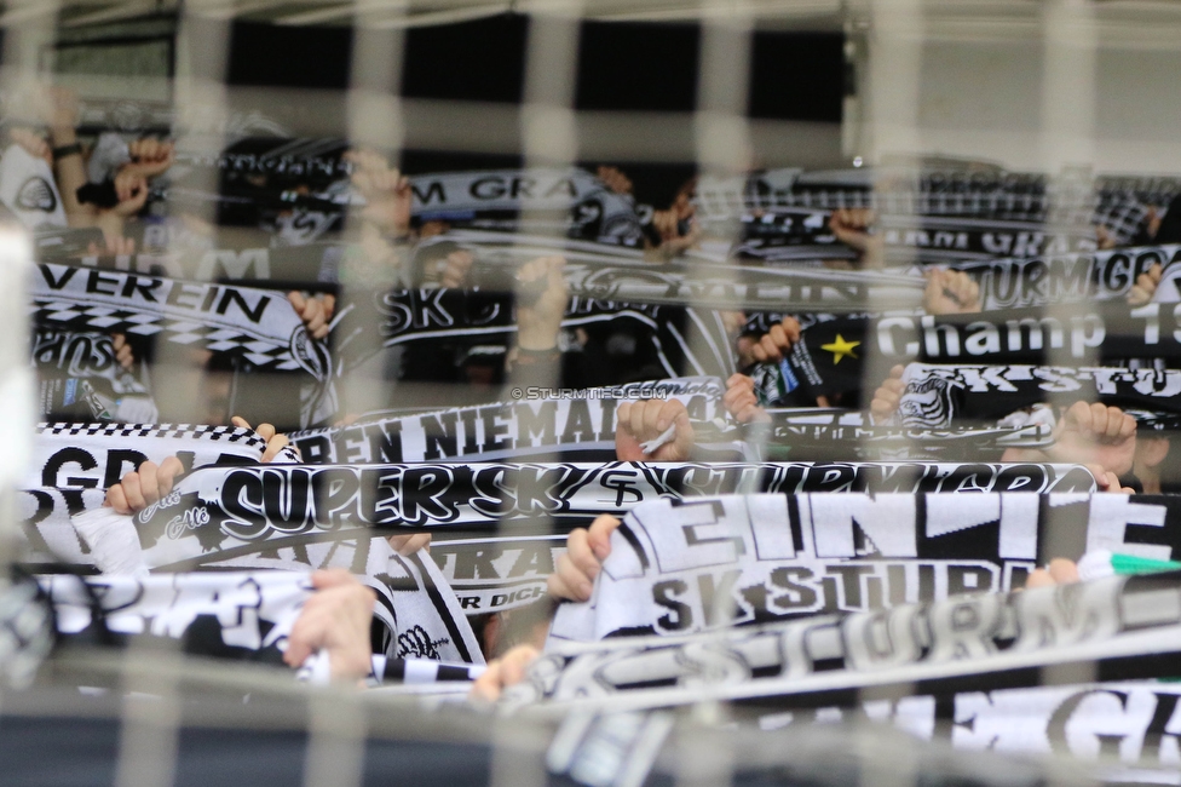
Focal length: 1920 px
- Which sits further from the lens, the scarf with white lettering at pixel (x=449, y=506) or point (x=719, y=444)? Reply in plain English.
- Point (x=719, y=444) is the more distant one.
- How far is point (x=259, y=601) from where the picture was taken? Reply in plain English.
- Roughly 184 cm.
- Now find how far the scarf with white lettering at pixel (x=449, y=506) is from point (x=1000, y=527). Reply in plain English.
- Just about 67 cm.
- What's the camera's distance to point (x=1000, y=527)? Reply in plain English.
- Somewhere near 191 cm.
